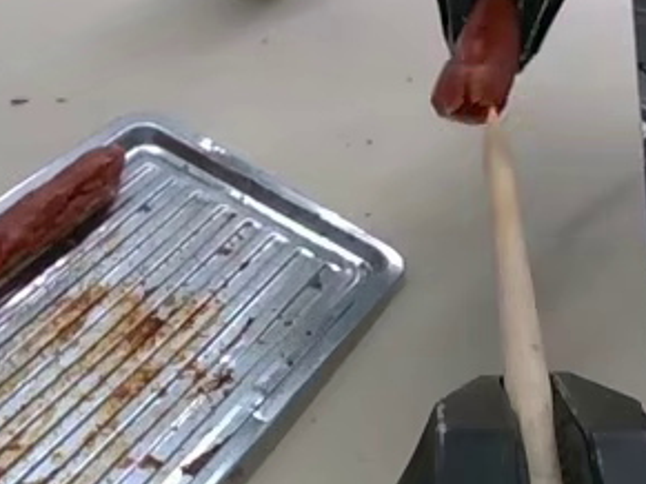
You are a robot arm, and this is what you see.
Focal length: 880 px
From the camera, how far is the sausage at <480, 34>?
Roughly 22.1cm
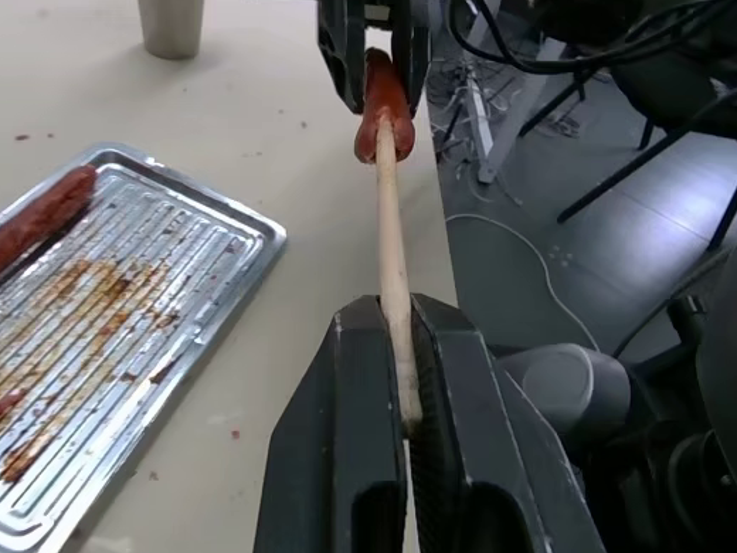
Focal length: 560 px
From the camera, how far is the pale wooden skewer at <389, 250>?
Roughly 10.9cm
